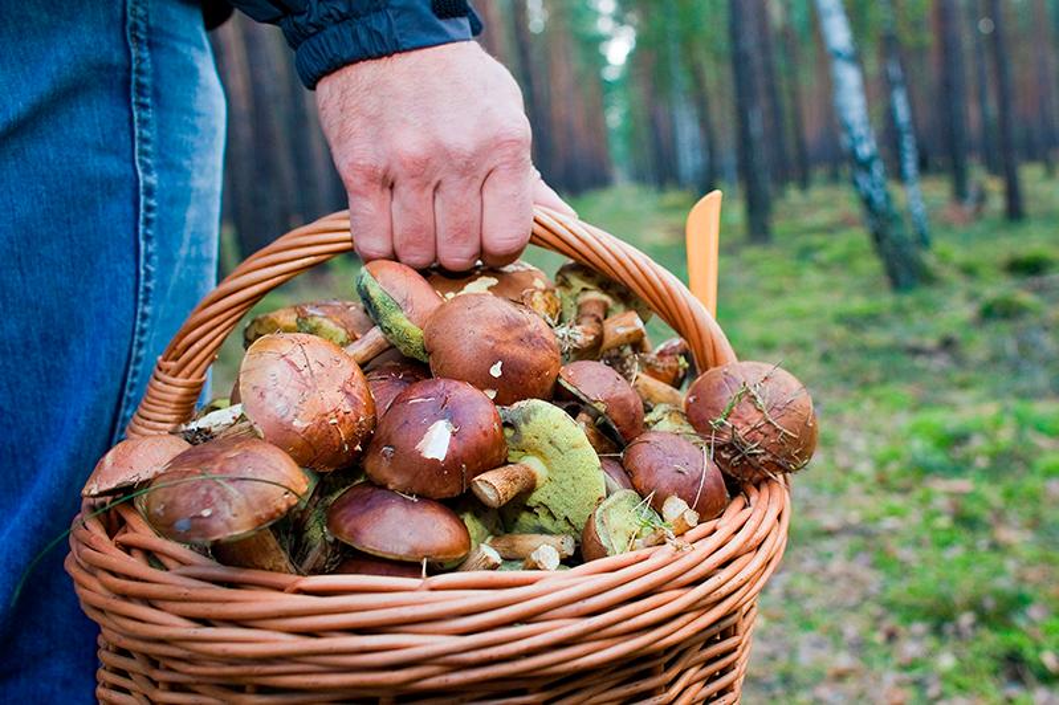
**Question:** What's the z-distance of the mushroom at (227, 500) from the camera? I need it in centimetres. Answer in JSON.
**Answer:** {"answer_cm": 56.2}

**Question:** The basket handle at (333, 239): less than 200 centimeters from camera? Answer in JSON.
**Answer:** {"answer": true}

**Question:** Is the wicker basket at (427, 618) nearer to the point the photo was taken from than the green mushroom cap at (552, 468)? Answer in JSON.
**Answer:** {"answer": true}

